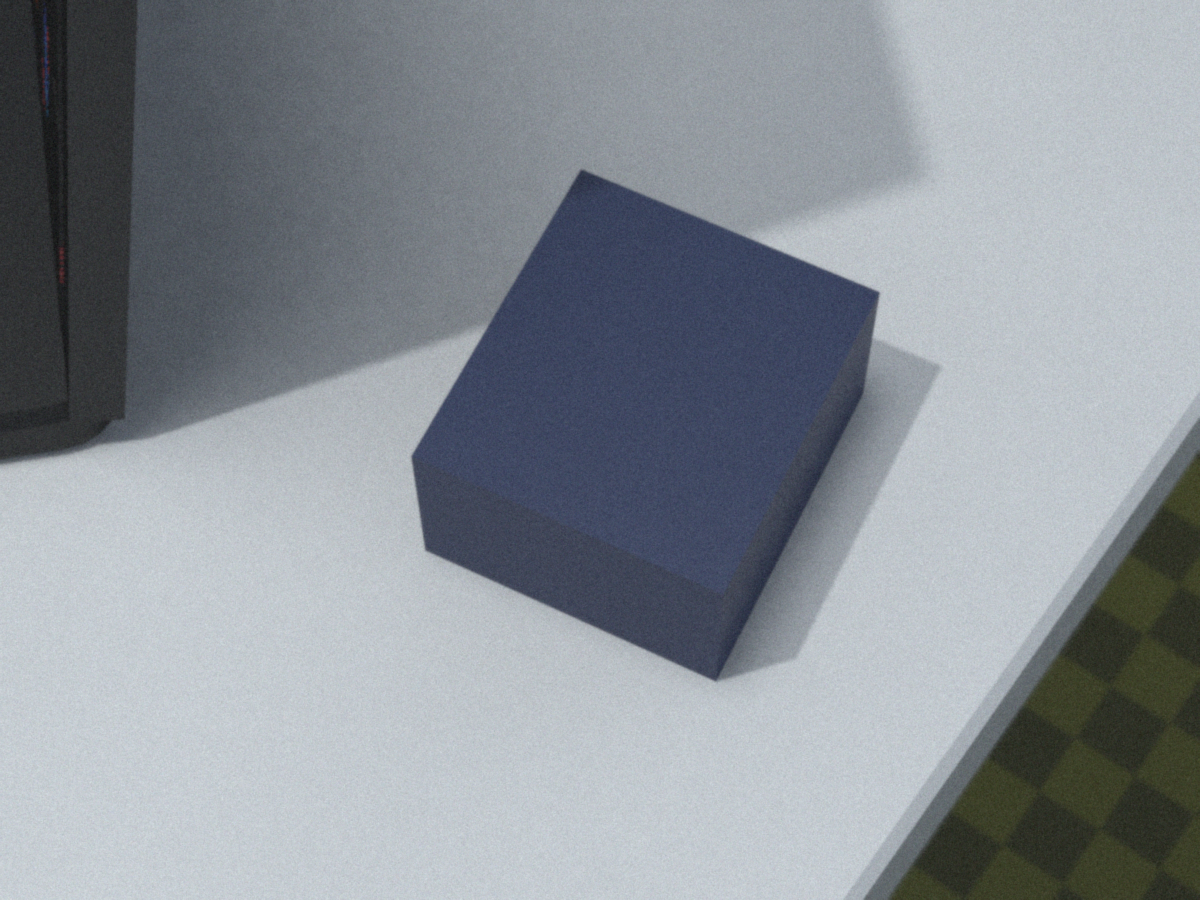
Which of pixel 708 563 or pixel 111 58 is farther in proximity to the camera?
pixel 708 563

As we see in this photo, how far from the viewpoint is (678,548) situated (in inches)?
14.18

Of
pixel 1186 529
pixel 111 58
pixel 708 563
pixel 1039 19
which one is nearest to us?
pixel 111 58

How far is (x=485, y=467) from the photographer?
36.6 centimetres

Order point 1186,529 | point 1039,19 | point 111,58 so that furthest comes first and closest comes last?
1. point 1186,529
2. point 1039,19
3. point 111,58

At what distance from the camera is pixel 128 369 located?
1.338 ft

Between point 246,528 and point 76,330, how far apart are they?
0.042 m

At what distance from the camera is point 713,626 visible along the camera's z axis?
367 mm

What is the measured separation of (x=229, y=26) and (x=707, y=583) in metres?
0.139

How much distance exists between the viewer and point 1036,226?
1.373 feet

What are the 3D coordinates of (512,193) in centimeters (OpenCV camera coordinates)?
(-1.4, -4.0, 42.2)

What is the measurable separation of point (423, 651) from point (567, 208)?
67mm

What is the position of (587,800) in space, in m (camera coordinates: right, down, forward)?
(-0.002, 0.049, 0.376)

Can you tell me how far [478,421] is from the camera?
369 millimetres

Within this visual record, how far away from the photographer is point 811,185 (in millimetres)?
422

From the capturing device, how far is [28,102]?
0.416 meters

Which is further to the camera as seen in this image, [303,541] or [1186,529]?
[1186,529]

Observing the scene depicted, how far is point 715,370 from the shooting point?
37.3 centimetres

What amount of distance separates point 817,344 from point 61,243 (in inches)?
4.12

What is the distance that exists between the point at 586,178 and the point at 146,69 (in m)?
0.087

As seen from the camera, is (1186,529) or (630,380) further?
(1186,529)

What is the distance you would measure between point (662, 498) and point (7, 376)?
0.101 meters

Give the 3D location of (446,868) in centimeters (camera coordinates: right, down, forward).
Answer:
(-2.1, 5.8, 37.1)
